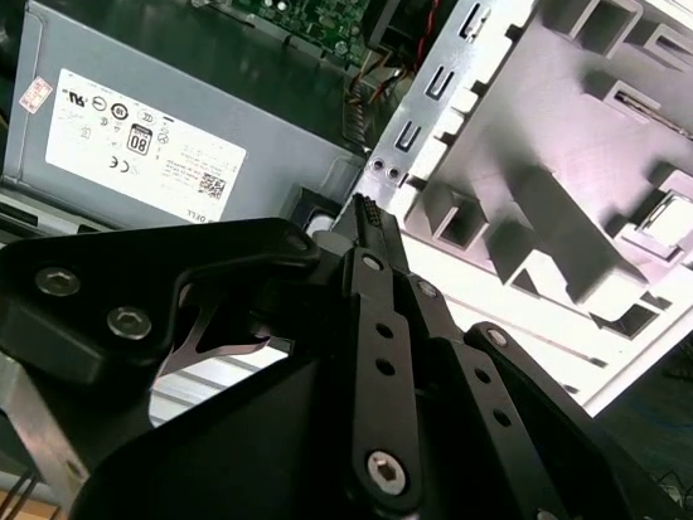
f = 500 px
[request] How much is the distance from the spot at (x=355, y=499) to the spot at (x=105, y=283)? I need it in mm. Just the number.
[reply] 52
[request] Depth reading at the spot at (x=217, y=207)? I need it in mm. Just the number.
[reply] 219
[request] Report the depth value at the spot at (x=355, y=499). I need it in mm. Just the number.
[reply] 61
